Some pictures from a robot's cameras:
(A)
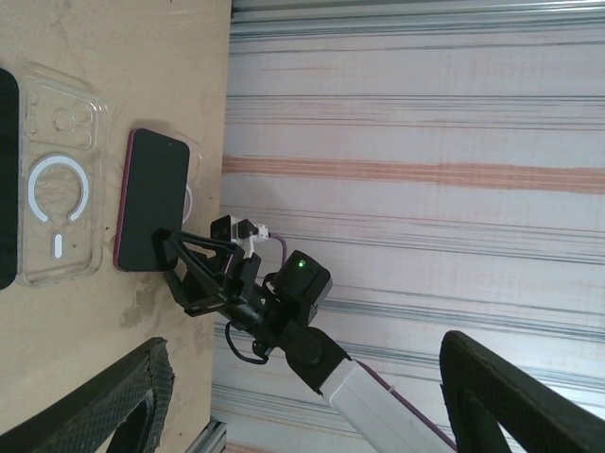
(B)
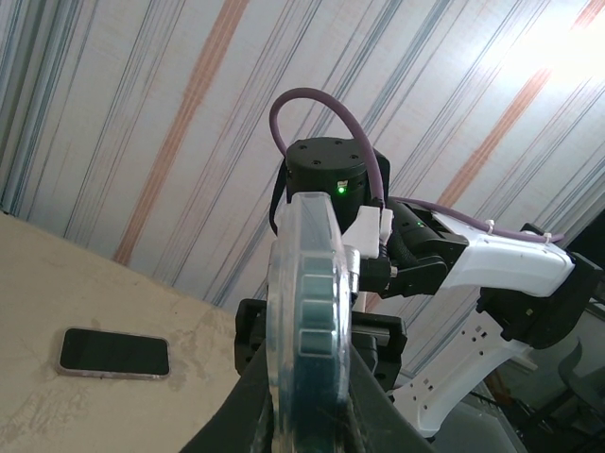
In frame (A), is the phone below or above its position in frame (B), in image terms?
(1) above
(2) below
(1)
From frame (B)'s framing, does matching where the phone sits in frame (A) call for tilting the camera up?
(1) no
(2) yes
(1)
